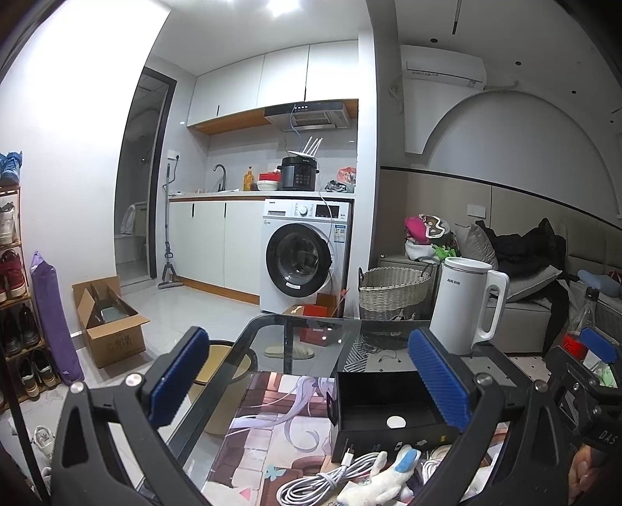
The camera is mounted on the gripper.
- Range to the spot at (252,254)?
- About 183.0 centimetres.
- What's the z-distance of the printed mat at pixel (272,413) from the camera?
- I'd say 30.9 centimetres.
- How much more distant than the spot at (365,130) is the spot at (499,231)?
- 23.2 centimetres.
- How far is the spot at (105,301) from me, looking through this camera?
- The depth is 93.7 centimetres.
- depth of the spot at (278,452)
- About 23.3 centimetres.
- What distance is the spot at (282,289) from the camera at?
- The depth is 160.4 centimetres.
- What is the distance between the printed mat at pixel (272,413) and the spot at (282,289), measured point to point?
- They're about 130.1 centimetres apart.
